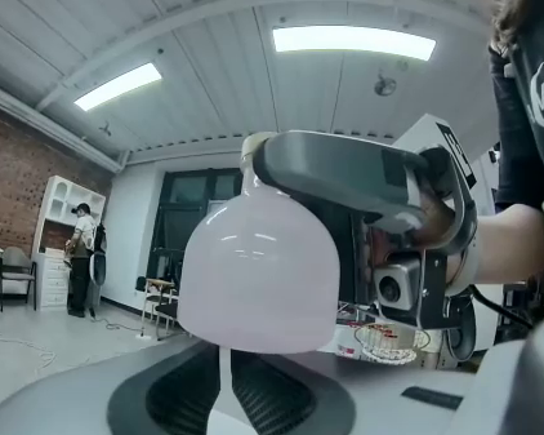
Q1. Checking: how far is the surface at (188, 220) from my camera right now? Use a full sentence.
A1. The range from the camera to the surface at (188, 220) is 3.003 m.

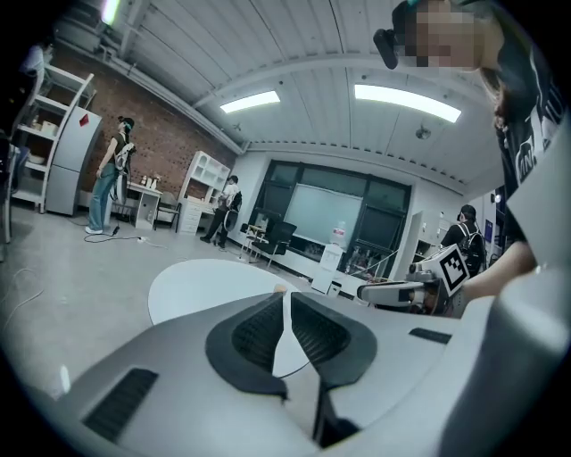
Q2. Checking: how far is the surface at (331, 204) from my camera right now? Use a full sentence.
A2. The range from the camera to the surface at (331, 204) is 2.903 m.

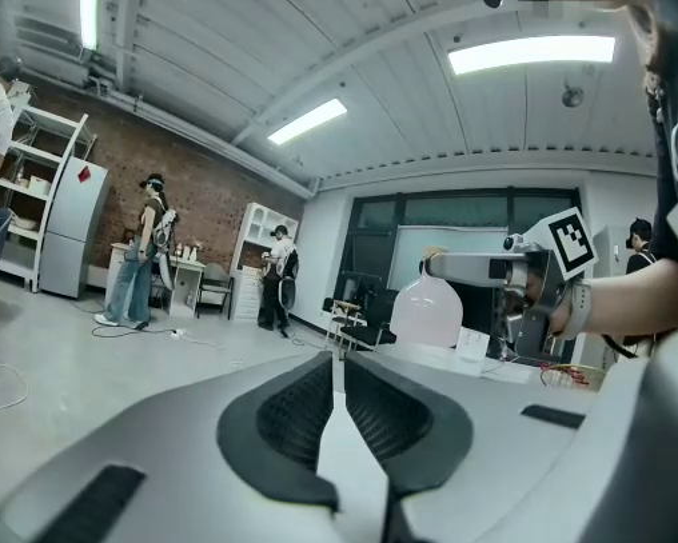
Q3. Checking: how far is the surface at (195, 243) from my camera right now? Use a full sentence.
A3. The range from the camera to the surface at (195, 243) is 2.686 m.

